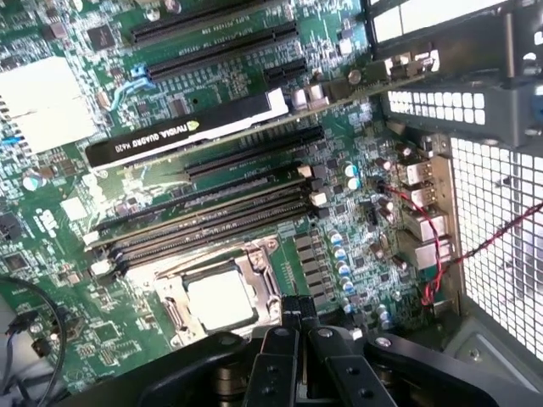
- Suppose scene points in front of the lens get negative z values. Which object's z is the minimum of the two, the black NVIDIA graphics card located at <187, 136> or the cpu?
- the cpu
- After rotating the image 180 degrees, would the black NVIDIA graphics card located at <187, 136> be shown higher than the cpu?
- no
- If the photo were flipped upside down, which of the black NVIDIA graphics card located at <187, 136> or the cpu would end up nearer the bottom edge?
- the black NVIDIA graphics card
